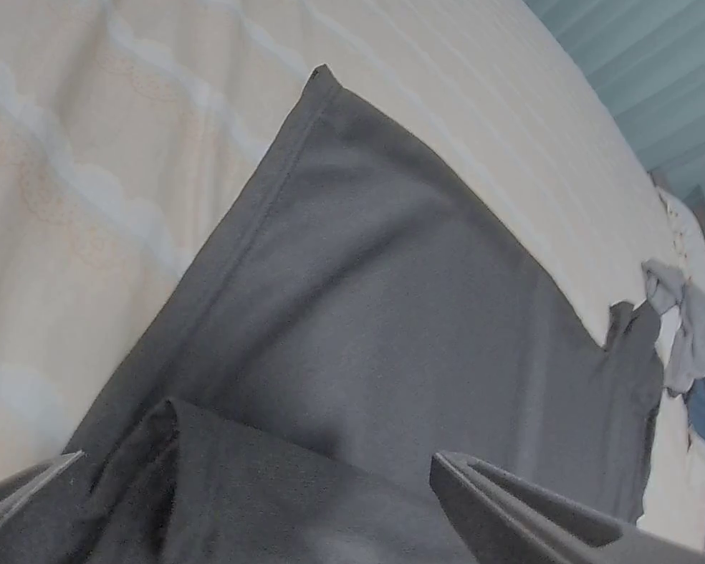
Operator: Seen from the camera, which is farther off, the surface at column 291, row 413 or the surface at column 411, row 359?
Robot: the surface at column 411, row 359
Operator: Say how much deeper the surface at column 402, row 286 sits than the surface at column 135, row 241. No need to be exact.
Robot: approx. 74 mm
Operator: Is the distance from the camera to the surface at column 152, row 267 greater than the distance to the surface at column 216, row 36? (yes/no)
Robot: no
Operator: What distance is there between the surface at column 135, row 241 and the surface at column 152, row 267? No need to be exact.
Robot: approx. 13 mm
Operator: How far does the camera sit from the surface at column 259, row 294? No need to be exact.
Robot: approx. 145 mm
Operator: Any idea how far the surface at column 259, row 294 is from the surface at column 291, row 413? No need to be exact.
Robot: approx. 49 mm
